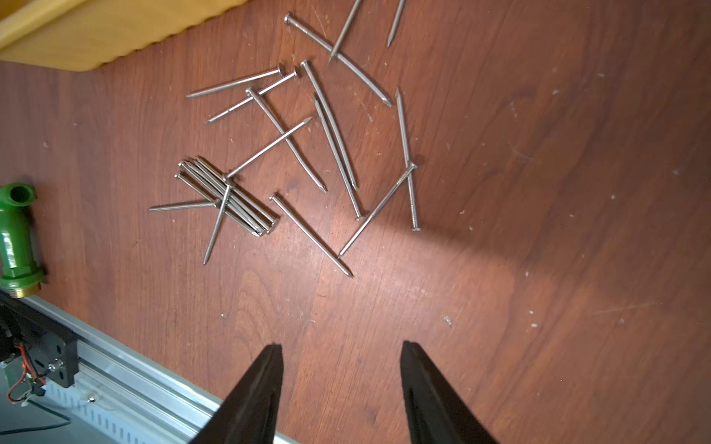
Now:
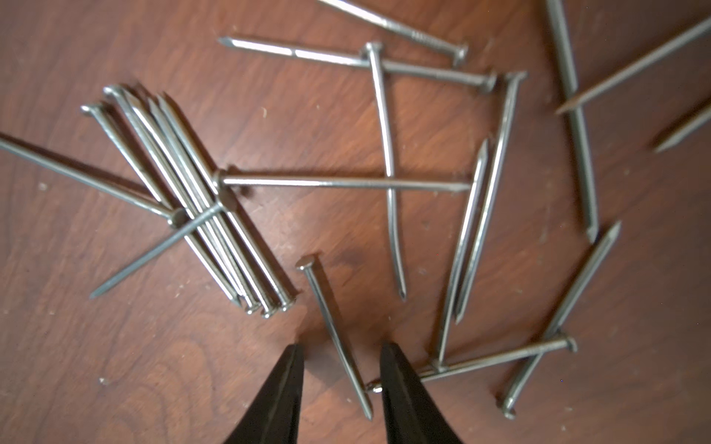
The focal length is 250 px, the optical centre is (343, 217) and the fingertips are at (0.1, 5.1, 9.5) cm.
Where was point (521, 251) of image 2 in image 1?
[365, 132]
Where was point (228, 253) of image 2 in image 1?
[243, 210]
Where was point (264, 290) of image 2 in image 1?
[263, 221]
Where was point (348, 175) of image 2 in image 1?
[271, 145]
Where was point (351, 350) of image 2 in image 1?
[319, 236]
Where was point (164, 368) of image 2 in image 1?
[244, 294]
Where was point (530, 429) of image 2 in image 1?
[450, 239]
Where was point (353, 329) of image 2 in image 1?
[313, 223]
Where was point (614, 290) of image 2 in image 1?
[428, 123]
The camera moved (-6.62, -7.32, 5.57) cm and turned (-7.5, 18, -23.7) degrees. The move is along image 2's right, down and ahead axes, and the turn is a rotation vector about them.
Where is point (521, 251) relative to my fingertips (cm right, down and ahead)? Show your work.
Match in image 1: (365, 132)
Lens distortion: small
With the camera's turn undone = (365, 132) rotated by (7.5, -18, 23.7) degrees = (328, 95)
Shift in x = 328 - 521 = -193 px
Pixels from centre = 328 - 343 = -15 px
Depth = (focal length · move right - pixels from centre · move ahead) / shift = (250 · (-6.62) - (-15) · 5.57) / (-193) = (-1655 - (-83.55)) / (-193) = -1571.45 / (-193) = 8.1 cm
Right of the camera = (x - centre x) · depth / focal length = (521 - 343) · 8.1 / 250 = 5.8 cm
Down from the camera = (y - centre y) · depth / focal length = (251 - 217) · 8.1 / 250 = 1.1 cm
From the fingertips = (right, down, depth) - fingertips = (5.8, 1.1, 8.1) - (0.1, 5.1, 9.5) = (5.7, -4.0, -1.4) cm
Would closing now pinch that exact spot? no
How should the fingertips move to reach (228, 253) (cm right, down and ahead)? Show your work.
Match in image 1: (243, 210)
Lens distortion: small
With the camera's turn undone = (243, 210) rotated by (7.5, -18, 23.7) degrees = (155, 105)
Shift in y = 105 - 253 = -148 px
Pixels from centre = 105 - 217 = -112 px
Depth = (focal length · move down - pixels from centre · move ahead) / shift = (250 · (-7.32) - (-112) · 5.57) / (-148) = (-1830 - (-623.84)) / (-148) = -1206.16 / (-148) = 8.1 cm
Right of the camera = (x - centre x) · depth / focal length = (228 - 343) · 8.1 / 250 = -3.7 cm
Down from the camera = (y - centre y) · depth / focal length = (253 - 217) · 8.1 / 250 = 1.2 cm
From the fingertips = (right, down, depth) - fingertips = (-3.7, 1.2, 8.1) - (0.1, 5.1, 9.5) = (-3.8, -3.9, -1.4) cm
Would closing now pinch that exact spot? no
